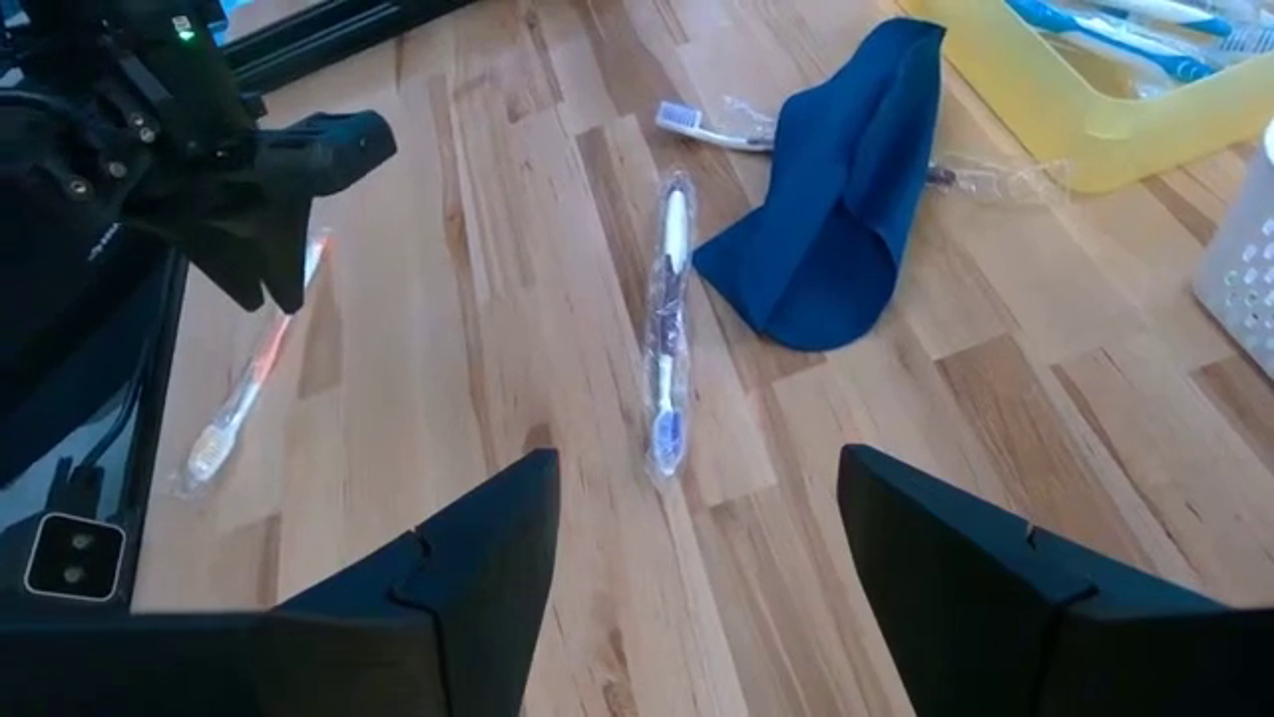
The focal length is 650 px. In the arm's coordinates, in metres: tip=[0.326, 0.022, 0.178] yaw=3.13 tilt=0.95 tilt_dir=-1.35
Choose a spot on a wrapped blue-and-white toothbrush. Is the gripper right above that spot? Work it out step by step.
Wrapped blue-and-white toothbrush: at (667, 329)
Spot straight below the gripper: (817, 635)
Gap right in the image ≈ -0.057 m
Gap up in the image ≈ 0.152 m
Image right, in the arm's axes = (cos(yaw), sin(yaw)) = (cos(3.13), sin(3.13)) = (-1.000, 0.012)
Image up, in the arm's axes = (-sin(yaw), cos(yaw)) = (-0.012, -1.000)
Move = gap right × image right + gap up × image up = -0.057 × (-1.000, 0.012) + 0.152 × (-0.012, -1.000) = (0.055, -0.153) m
Goal = tip + move = (0.326, 0.022) + (0.055, -0.153) = (0.381, -0.131) m
Length of the move = √(0.055² + (-0.153)²) = 0.163 m
Lined up (within 0.02 m)? 0.163 ≥ 0.02, so no
